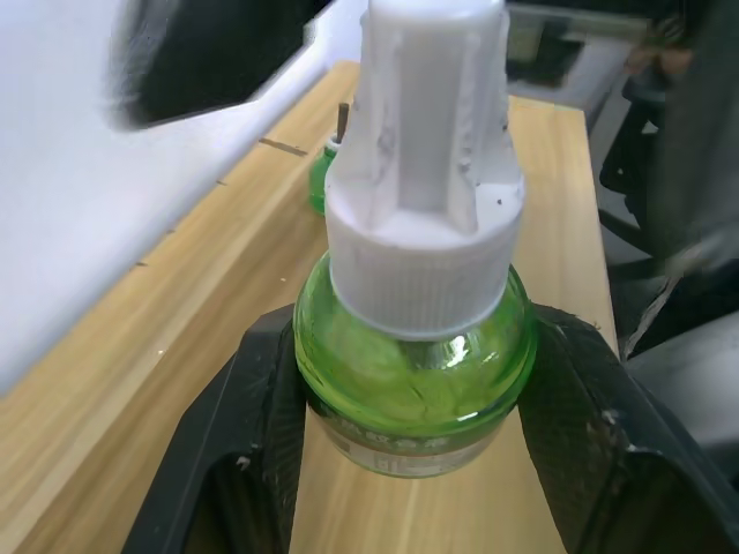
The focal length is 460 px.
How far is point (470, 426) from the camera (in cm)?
6.9
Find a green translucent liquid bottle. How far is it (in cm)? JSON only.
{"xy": [409, 409], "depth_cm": 6.6}
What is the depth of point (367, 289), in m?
0.060
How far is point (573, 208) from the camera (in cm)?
34.3
